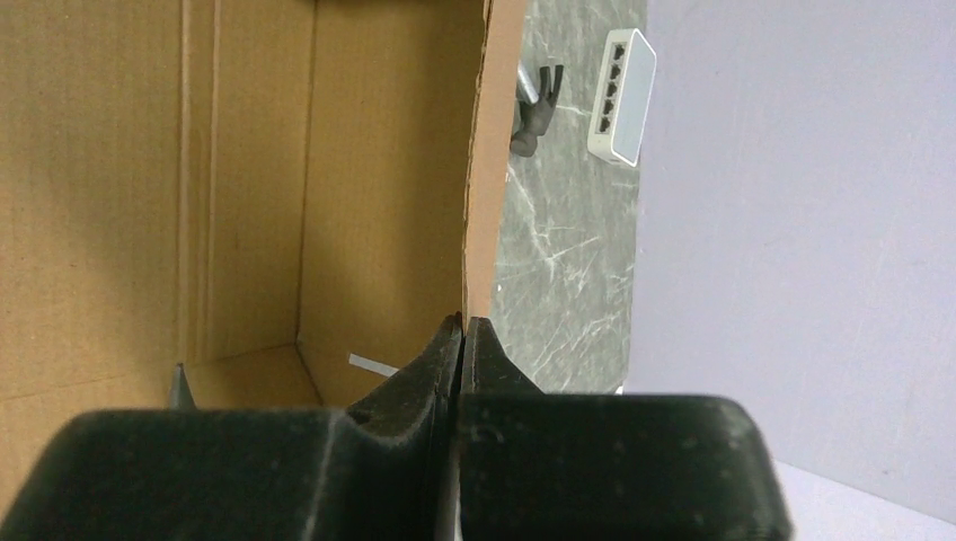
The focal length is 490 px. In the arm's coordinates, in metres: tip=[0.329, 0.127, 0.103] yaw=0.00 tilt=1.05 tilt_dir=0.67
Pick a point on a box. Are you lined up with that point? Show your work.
Box: pixel (254, 162)
Spot straight below the gripper: (307, 278)
Offset right in the image ≈ -0.010 m
Offset up in the image ≈ 0.046 m
Image right, in the arm's axes = (cos(yaw), sin(yaw)) = (cos(0.00), sin(0.00)) = (1.000, 0.000)
Image up, in the arm's axes = (-sin(yaw), cos(yaw)) = (0.000, 1.000)
Move = offset right * image right + offset up * image up = -0.010 * (1.000, 0.000) + 0.046 * (0.000, 1.000) = (-0.010, 0.046) m
Goal = tip + move = (0.329, 0.127) + (-0.010, 0.046) = (0.319, 0.173) m
Distance to move = sqrt((-0.010)^2 + 0.046^2) = 0.047 m
Lined up (within 0.02 m)? 0.047 >= 0.02, so no
